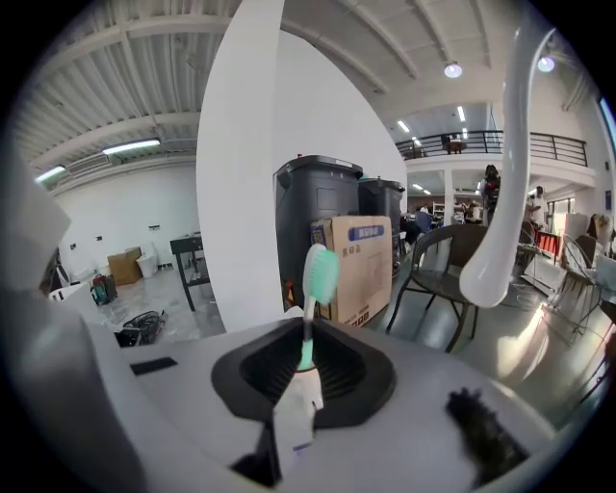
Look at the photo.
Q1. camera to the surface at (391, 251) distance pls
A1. about 99.2 cm

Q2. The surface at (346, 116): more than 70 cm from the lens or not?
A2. yes

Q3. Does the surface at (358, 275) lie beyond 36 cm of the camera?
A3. yes

